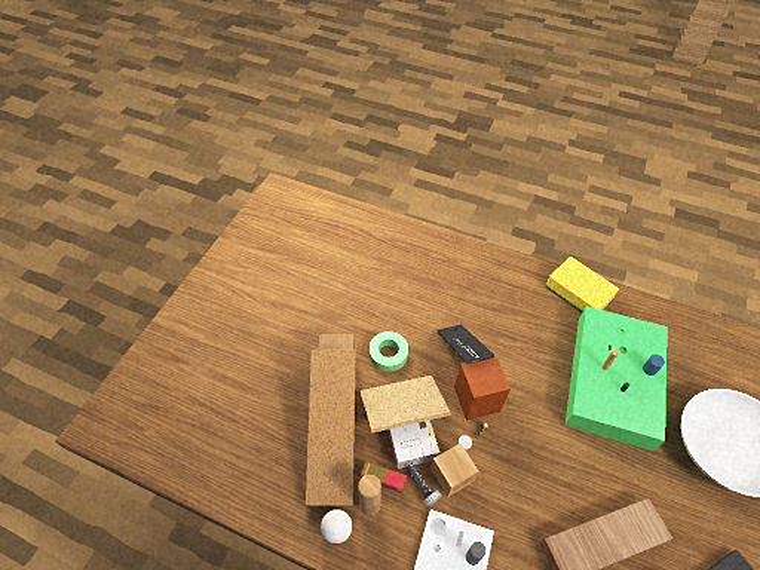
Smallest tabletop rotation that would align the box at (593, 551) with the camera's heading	71 deg
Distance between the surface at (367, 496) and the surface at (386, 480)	8.2 centimetres
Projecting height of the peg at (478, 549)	4.9 centimetres
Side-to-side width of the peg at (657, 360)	2.1 centimetres
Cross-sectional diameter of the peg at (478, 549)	1.8 centimetres
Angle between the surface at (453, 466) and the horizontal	0 deg
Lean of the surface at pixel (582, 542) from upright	90 deg
